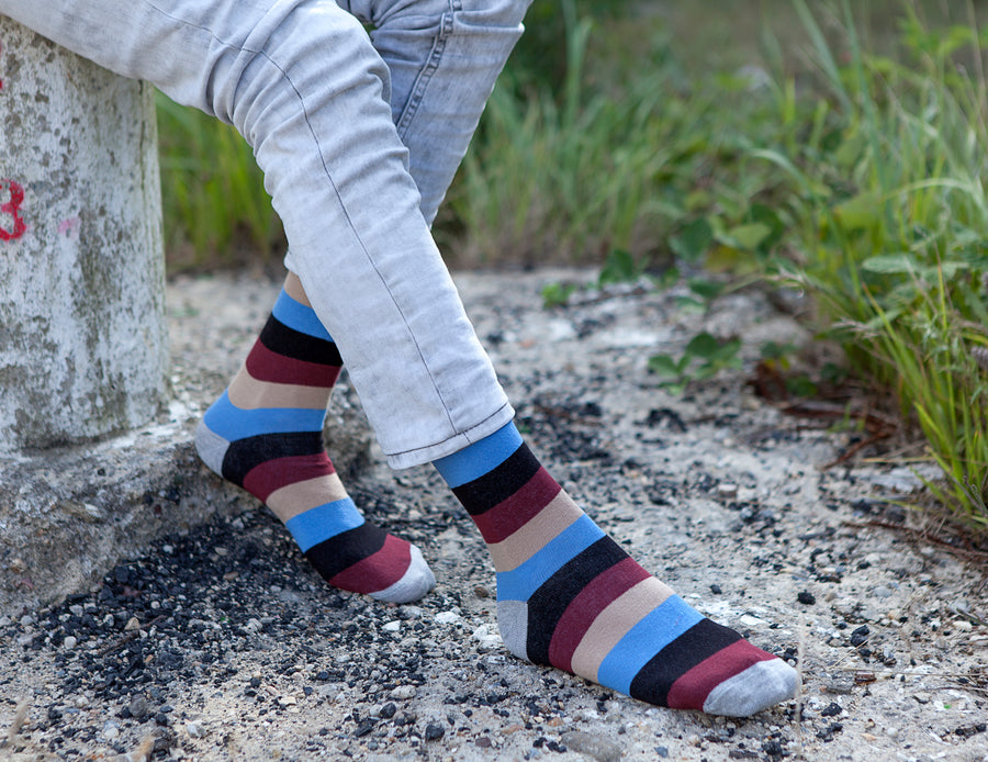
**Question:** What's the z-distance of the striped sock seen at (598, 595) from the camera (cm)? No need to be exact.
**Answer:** The estimated depth of the striped sock seen at (598, 595) from the camera is 105cm.

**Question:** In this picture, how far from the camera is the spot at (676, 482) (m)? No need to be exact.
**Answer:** The depth of the spot at (676, 482) is 1.40m.

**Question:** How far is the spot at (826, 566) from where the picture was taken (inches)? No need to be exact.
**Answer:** The depth of the spot at (826, 566) is 48in.

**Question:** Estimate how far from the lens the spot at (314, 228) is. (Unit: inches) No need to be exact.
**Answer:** From the viewpoint of this photo, the spot at (314, 228) is 38in away.

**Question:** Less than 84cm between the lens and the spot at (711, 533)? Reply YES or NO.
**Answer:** NO

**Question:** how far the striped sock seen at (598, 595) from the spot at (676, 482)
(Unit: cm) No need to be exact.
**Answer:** A straight line from the striped sock seen at (598, 595) to the spot at (676, 482) would be 38cm long.

